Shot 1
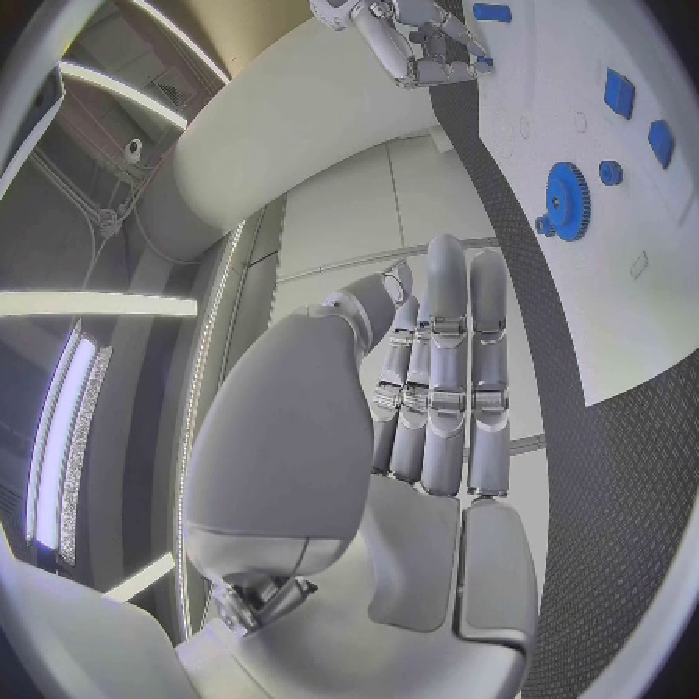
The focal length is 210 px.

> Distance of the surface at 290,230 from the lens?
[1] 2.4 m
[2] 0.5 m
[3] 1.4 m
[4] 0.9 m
[3] 1.4 m
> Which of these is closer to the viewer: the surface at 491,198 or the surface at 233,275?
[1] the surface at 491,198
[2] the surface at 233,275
[1] the surface at 491,198
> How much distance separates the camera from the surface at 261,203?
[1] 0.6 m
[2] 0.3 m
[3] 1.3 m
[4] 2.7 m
[3] 1.3 m
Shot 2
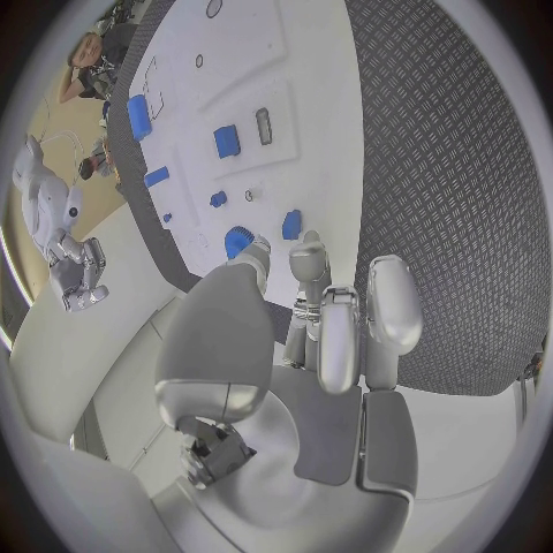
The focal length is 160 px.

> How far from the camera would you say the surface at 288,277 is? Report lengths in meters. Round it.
0.2 m
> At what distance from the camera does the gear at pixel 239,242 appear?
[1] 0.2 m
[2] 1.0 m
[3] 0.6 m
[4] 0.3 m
[1] 0.2 m
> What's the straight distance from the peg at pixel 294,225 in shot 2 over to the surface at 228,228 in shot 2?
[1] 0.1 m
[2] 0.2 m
[1] 0.1 m
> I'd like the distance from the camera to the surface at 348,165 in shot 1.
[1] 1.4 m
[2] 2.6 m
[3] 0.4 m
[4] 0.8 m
[1] 1.4 m
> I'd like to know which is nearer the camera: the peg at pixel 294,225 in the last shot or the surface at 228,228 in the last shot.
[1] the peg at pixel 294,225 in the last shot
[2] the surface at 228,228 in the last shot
[1] the peg at pixel 294,225 in the last shot
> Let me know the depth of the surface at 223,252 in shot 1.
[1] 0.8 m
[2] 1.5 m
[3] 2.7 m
[2] 1.5 m
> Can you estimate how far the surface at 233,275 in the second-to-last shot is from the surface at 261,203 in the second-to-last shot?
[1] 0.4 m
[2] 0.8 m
[2] 0.8 m
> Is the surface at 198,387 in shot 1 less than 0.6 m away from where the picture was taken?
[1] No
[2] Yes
[1] No
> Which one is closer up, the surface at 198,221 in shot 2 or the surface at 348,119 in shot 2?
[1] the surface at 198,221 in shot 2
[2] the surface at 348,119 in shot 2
[2] the surface at 348,119 in shot 2
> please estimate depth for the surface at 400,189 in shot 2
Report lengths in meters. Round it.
0.1 m
